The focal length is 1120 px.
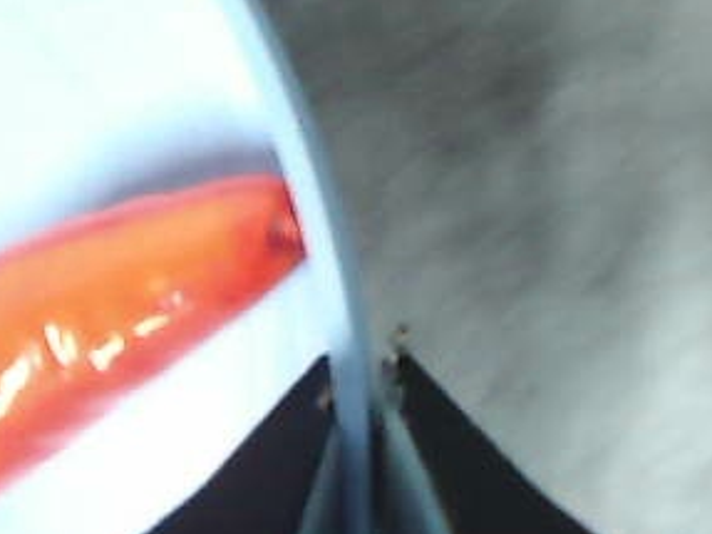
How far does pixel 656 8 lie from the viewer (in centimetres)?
15.3

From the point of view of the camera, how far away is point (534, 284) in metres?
0.171

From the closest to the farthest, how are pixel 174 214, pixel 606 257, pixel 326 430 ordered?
pixel 326 430, pixel 174 214, pixel 606 257

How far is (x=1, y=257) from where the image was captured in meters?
0.160

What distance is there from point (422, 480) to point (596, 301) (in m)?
0.074

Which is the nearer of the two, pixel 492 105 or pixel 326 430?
pixel 326 430

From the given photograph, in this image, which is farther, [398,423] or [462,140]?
[462,140]

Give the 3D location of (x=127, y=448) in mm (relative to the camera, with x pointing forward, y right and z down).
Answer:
(162, -32, 26)

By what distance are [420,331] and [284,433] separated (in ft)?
0.252

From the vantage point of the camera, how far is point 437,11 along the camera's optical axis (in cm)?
17.0

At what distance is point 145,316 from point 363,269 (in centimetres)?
5.1

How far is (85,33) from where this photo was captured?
154mm

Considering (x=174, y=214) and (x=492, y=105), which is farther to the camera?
(x=492, y=105)

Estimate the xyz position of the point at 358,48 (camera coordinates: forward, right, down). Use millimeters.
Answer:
(178, 0, -35)

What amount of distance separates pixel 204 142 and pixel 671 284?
0.226ft

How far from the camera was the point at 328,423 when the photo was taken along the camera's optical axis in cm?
11.1

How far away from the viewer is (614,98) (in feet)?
0.520

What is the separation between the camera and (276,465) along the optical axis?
10.2cm

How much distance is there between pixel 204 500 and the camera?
9.6 cm

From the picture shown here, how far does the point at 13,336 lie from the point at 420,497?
0.244 feet

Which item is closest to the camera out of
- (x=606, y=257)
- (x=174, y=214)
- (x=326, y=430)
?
(x=326, y=430)

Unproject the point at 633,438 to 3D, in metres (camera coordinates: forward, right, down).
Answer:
(0.169, 0.041, 0.025)

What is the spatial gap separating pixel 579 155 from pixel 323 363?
0.191 feet
